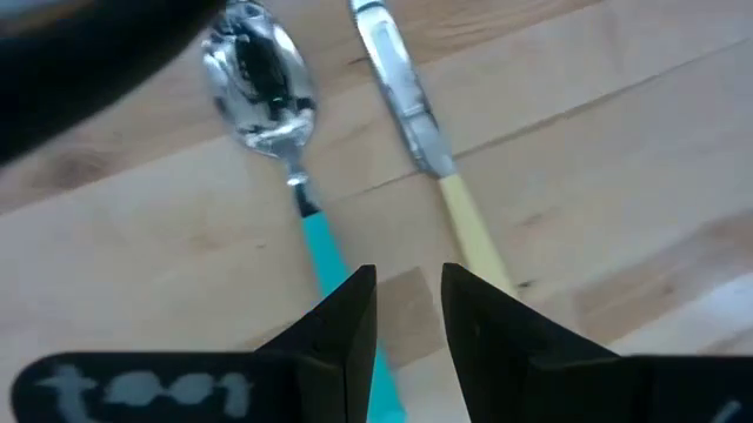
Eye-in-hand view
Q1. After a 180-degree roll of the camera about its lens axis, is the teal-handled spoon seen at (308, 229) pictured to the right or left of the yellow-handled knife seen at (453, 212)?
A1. Right.

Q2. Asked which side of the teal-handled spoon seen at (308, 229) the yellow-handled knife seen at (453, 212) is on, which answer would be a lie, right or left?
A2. Left.

